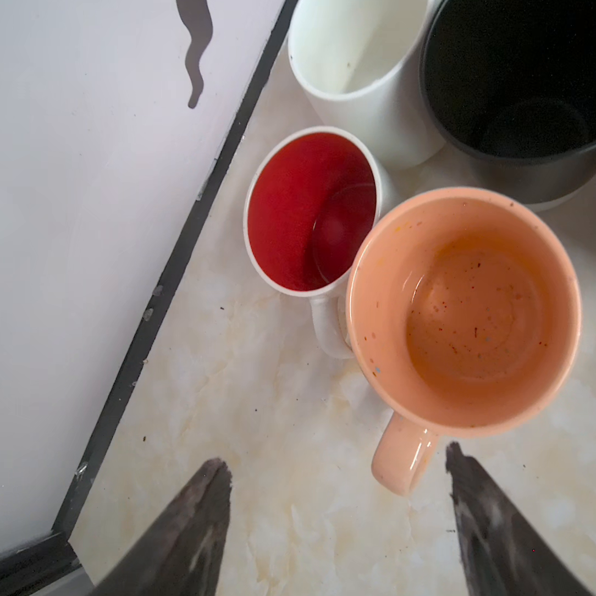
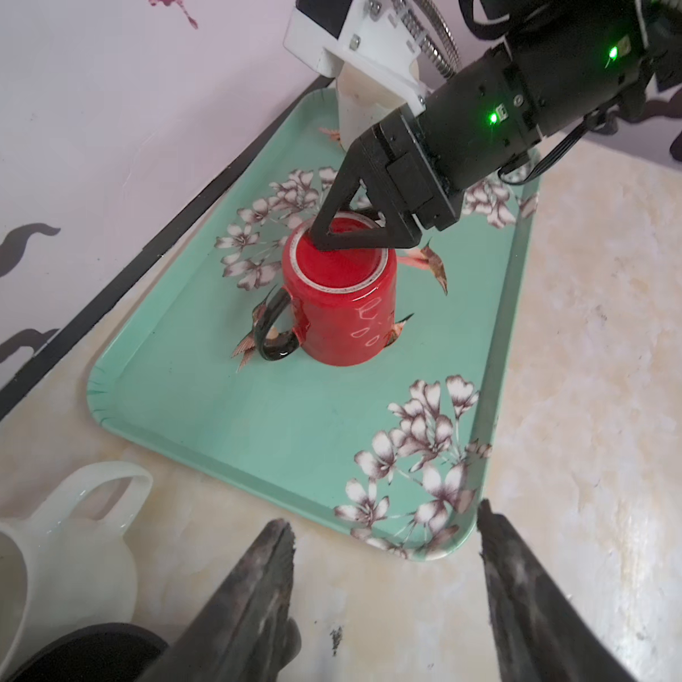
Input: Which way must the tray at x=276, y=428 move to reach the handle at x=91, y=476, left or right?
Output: left
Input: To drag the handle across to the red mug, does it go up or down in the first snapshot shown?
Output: up
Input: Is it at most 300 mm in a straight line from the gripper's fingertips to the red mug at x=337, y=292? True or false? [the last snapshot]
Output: true
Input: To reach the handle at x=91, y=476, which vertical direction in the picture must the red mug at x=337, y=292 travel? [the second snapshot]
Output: down
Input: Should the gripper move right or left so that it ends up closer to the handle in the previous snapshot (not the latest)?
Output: right
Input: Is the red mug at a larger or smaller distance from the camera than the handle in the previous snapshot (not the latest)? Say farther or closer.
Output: farther
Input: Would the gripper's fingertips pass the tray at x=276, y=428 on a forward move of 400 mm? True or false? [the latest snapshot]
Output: true
